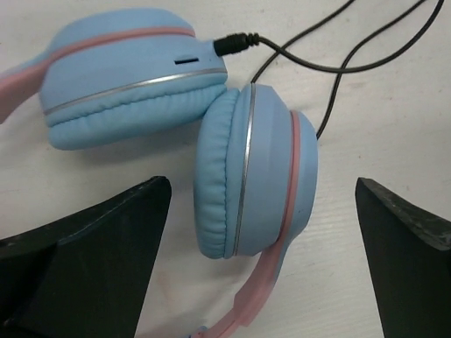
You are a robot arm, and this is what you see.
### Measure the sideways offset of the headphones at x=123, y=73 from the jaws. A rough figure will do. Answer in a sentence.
Compared with the fingertips, the headphones at x=123, y=73 sit off to the side by 54 mm to the left.

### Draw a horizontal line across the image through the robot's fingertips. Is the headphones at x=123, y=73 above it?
Yes.

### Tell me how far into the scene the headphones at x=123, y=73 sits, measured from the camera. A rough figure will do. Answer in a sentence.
From the viewpoint of this photo, the headphones at x=123, y=73 are 135 mm away.

